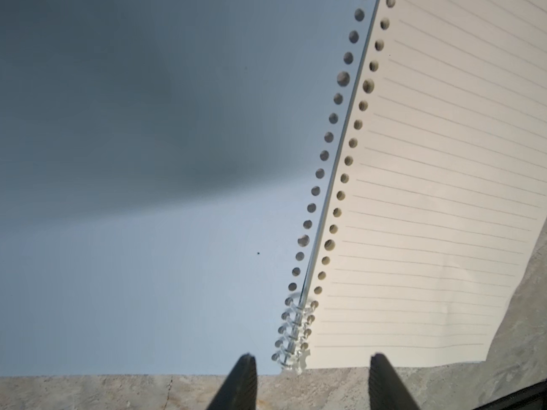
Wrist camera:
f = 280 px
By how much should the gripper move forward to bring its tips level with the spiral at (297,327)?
Around 7.1 cm to go.
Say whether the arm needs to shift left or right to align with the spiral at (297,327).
Left for the spiral at (297,327).
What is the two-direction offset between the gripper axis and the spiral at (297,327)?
The gripper should go 1.0 cm to the left and 6.6 cm down.
